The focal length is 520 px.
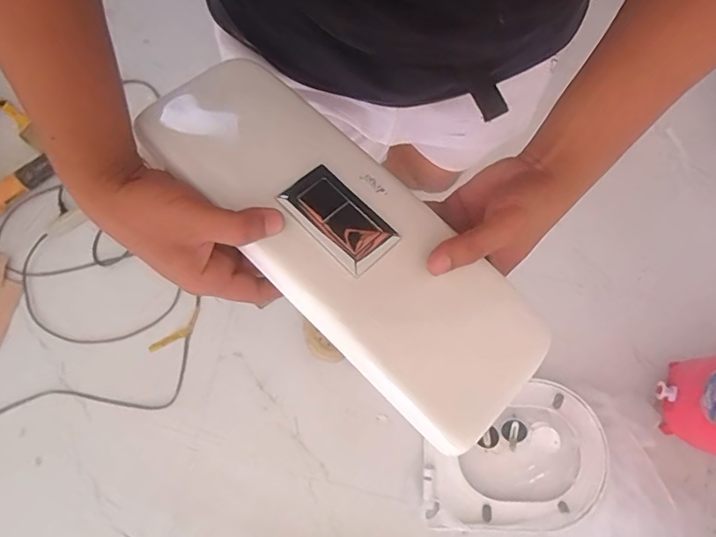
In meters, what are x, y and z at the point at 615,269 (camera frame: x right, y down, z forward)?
(0.643, 0.001, 1.328)

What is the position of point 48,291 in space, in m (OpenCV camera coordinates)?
(-0.779, 0.057, 1.304)

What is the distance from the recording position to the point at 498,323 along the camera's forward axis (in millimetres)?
364

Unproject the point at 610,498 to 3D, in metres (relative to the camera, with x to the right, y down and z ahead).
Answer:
(0.557, 0.507, 1.191)

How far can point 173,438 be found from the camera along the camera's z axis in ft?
4.057

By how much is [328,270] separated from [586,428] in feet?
3.533

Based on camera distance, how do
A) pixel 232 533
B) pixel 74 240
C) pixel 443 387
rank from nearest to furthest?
pixel 443 387
pixel 232 533
pixel 74 240

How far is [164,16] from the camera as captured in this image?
164.8 cm

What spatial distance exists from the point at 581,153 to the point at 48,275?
1318 millimetres

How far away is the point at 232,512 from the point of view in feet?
3.911

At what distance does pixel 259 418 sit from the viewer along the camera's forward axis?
4.105 feet

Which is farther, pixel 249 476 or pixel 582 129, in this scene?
pixel 249 476

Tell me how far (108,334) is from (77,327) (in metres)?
0.082

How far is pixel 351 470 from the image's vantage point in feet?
4.069

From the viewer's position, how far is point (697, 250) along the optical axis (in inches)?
52.14

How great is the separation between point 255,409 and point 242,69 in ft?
3.219

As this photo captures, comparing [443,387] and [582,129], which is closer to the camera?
[443,387]

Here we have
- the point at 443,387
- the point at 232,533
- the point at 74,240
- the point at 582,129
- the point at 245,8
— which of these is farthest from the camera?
the point at 74,240

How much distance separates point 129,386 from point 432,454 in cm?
75.8

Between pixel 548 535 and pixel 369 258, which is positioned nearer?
pixel 369 258

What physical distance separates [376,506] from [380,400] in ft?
0.762

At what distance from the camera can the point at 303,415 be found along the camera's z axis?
1.265m

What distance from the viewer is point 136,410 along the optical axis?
1.257m
